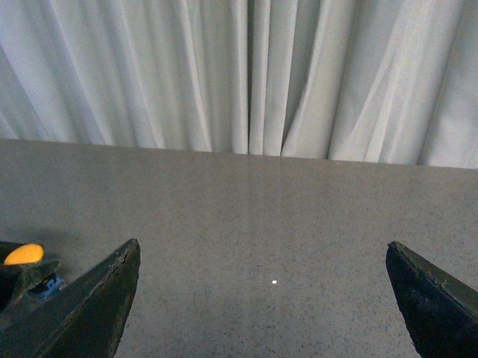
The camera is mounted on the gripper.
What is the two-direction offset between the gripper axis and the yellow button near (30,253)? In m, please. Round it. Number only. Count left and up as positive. +0.24, -0.17
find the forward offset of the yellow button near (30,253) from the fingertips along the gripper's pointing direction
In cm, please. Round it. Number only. 17
